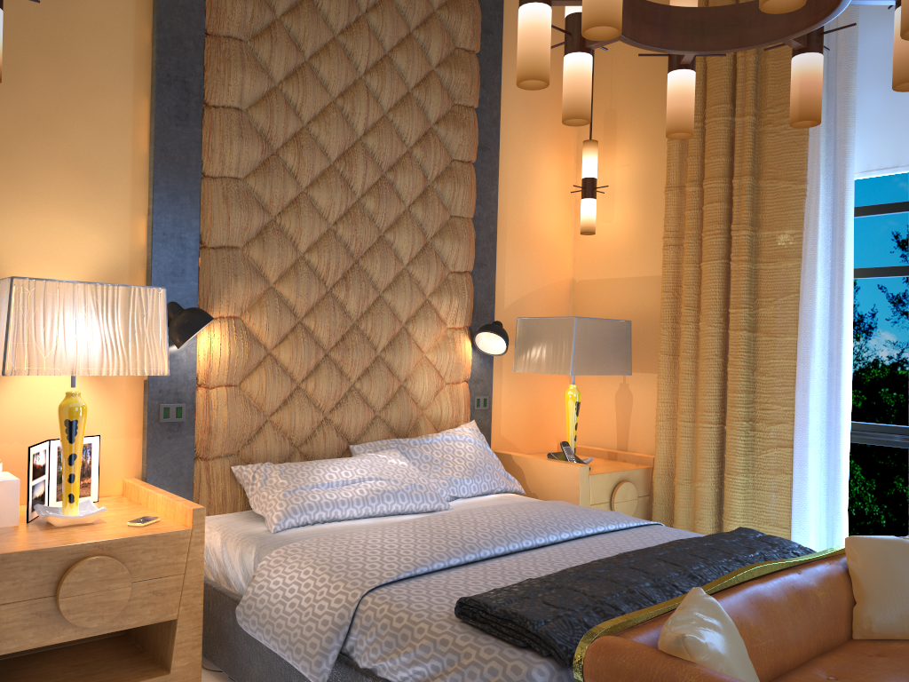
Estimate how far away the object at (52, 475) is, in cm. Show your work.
Edges: (32, 445), (32, 521)
True size: about 27.1 cm
Size in the image = 521 - 445 = 76 px
Focal length: about 790 px
Distance from the camera = focal length * true size / size in the image = 790 * 27.1 / 76 = 281.7 cm
